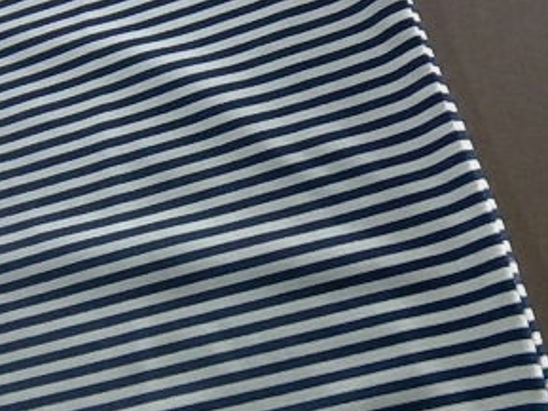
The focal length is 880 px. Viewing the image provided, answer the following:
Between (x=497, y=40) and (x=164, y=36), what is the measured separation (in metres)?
0.109

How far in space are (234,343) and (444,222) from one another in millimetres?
71

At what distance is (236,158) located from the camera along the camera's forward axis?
272 millimetres

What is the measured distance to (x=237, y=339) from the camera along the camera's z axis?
260mm

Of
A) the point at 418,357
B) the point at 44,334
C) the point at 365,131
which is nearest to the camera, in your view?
the point at 418,357

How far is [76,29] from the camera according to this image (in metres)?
0.302

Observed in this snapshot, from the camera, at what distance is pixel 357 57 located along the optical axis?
26.5cm

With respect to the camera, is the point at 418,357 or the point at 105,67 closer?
the point at 418,357

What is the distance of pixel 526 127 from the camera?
0.803 feet

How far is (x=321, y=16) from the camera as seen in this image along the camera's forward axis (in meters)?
0.272

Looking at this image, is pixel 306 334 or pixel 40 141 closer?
pixel 306 334

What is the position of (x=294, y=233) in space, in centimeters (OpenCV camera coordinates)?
(0.6, 0.8, 25.9)

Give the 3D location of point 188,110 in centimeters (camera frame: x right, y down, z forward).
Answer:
(-2.7, -3.0, 28.1)

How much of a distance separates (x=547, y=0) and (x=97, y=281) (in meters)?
0.161

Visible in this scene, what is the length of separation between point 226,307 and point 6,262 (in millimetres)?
77

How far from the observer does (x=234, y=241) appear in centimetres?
26.5

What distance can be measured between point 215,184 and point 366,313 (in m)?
0.063

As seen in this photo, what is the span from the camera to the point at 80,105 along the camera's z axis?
296mm

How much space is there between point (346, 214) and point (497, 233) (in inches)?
1.80

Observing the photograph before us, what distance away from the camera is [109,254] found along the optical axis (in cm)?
27.7

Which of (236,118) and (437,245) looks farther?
(236,118)

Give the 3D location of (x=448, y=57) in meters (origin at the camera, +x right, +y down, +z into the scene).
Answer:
(0.052, -0.044, 0.257)

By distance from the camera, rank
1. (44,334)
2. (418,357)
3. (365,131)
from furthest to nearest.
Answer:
1. (44,334)
2. (365,131)
3. (418,357)
